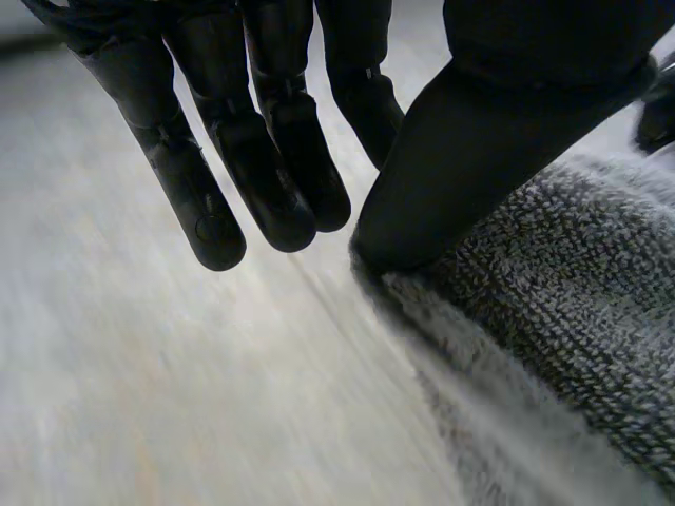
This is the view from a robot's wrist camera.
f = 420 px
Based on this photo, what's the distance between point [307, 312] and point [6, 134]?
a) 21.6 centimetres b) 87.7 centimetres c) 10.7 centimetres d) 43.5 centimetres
b
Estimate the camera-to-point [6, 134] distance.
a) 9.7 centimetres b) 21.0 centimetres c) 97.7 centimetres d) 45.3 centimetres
c
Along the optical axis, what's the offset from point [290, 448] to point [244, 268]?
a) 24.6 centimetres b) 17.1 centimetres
b
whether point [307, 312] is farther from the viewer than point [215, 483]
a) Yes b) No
a
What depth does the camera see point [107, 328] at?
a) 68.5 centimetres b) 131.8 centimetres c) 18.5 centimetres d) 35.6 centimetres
a
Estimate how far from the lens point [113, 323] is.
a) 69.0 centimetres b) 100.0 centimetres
a
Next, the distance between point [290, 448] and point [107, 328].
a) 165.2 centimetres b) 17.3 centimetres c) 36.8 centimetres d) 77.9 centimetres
c
